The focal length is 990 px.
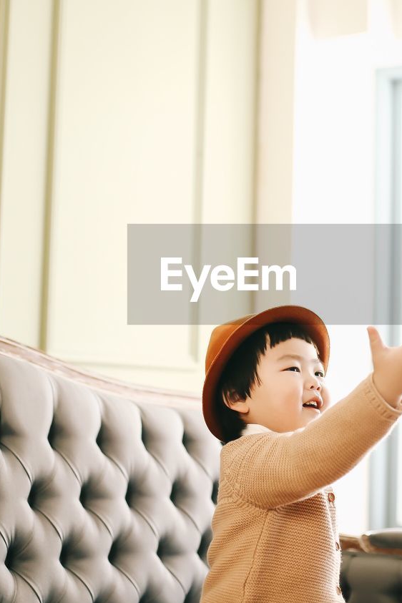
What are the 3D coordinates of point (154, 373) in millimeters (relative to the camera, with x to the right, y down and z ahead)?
(-155, 239, 3287)

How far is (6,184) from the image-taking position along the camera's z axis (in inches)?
110

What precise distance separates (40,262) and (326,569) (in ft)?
4.87

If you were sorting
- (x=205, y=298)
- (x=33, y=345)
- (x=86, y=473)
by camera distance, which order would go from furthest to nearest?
(x=205, y=298) → (x=33, y=345) → (x=86, y=473)

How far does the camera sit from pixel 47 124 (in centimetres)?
295

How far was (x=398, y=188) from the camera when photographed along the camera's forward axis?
409cm

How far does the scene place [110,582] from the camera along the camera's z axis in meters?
2.26

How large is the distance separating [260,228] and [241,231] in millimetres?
89

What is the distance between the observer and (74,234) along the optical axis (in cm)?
300

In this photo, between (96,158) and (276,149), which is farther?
(276,149)

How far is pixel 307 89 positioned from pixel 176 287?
3.29 feet

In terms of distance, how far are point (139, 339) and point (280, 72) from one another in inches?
48.7

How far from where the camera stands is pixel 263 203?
12.3ft

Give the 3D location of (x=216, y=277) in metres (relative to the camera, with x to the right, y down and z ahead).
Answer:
(0.06, -0.09, 3.55)

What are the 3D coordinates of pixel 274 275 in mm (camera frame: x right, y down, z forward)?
(274, -99, 3686)

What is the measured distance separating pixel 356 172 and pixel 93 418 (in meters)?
2.02

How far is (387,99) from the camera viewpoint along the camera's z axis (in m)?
4.10

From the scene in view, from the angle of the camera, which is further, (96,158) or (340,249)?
(340,249)

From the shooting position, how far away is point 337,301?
3.85 m

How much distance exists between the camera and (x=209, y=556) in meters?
1.83

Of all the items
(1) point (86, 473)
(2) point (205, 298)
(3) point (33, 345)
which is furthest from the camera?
(2) point (205, 298)

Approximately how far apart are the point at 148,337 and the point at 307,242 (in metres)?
0.82
